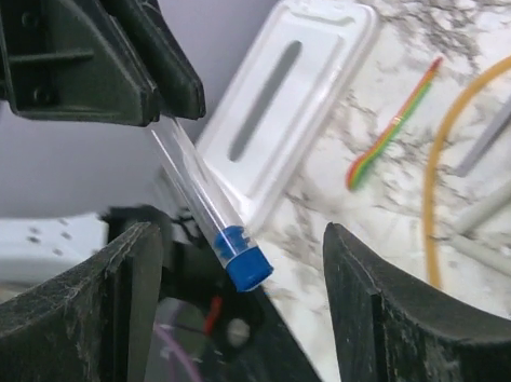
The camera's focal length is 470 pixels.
How wide is the blue cap where the fingers would close on it?
Answer: 1.2 cm
How far away from the viewer does the blue cap sit?
Answer: 13.8 cm
